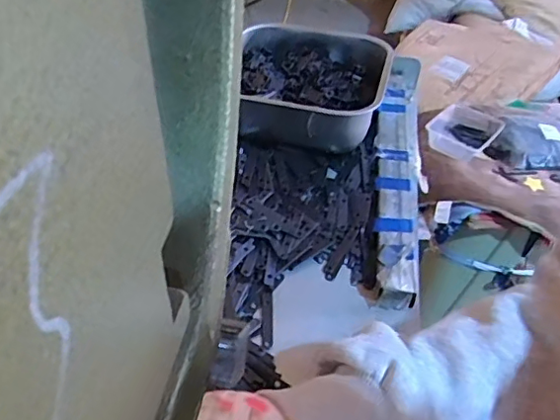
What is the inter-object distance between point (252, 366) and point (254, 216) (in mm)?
147

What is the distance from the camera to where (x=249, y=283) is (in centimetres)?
46.3

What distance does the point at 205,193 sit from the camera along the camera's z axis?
0.175m

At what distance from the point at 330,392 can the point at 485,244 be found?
0.832m

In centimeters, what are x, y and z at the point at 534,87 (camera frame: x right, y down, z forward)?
(83.0, -40.0, 194.1)

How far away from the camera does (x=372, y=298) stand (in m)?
0.461

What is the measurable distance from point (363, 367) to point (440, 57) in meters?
2.034

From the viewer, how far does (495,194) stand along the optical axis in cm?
99.6

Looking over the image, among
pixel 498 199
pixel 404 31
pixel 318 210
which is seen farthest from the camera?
pixel 404 31

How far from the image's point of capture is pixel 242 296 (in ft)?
1.481

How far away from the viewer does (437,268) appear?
3.616 ft

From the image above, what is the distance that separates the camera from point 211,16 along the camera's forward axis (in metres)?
0.162

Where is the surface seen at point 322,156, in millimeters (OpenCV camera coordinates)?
(43, -54, 590)

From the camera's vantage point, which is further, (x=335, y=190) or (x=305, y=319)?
(x=335, y=190)

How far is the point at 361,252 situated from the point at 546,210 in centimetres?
62.4

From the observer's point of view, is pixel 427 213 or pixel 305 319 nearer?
pixel 305 319

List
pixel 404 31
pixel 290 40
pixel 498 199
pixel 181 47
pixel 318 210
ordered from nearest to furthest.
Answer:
pixel 181 47
pixel 318 210
pixel 290 40
pixel 498 199
pixel 404 31

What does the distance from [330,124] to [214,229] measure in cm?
39.4

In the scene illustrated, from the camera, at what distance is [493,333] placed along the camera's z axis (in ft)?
1.072

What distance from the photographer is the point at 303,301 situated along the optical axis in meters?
0.461

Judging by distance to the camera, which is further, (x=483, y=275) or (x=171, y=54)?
(x=483, y=275)

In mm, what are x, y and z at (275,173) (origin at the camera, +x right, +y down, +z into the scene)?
(-5, -36, 571)

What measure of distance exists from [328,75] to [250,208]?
0.657ft
